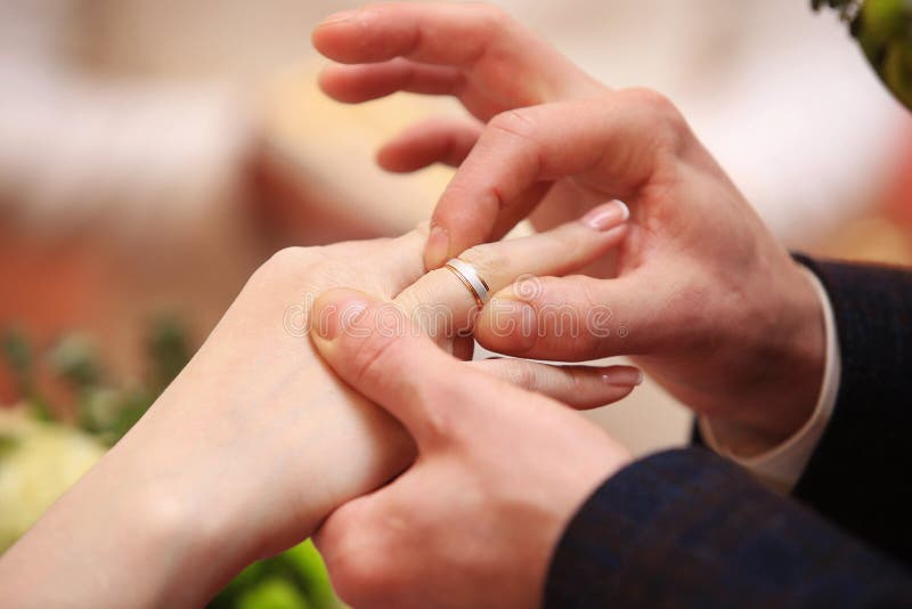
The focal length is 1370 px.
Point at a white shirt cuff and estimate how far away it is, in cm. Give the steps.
Pixel: (808, 436)
Edges: (760, 479), (831, 306)
Size in the image = sqrt((831 - 760)^2 + (479 - 306)^2) = 187 px
Physical size ≈ 6.2 cm
Depth = focal length * physical size / size in the image = 1370 * 6.2 / 187 = 45.4 cm
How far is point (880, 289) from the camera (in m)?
0.454
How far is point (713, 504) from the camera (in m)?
0.323
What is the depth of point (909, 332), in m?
0.445
